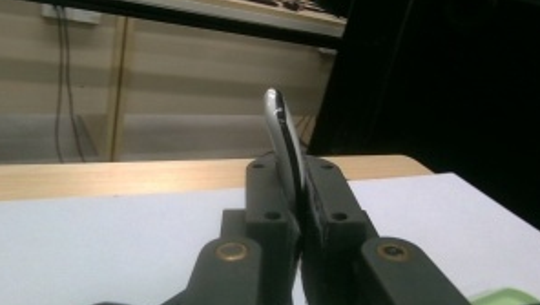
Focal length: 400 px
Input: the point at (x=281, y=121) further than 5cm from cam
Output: Yes
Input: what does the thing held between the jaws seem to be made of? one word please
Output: metal
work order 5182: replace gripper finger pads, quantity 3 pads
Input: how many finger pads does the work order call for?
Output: the work order calls for 3 pads.
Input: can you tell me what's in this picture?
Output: a dark gripper is holding a thin, shiny silver object upright over a light wooden table covered with a white sheet.
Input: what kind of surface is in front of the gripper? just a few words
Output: a table with a white sheet on it
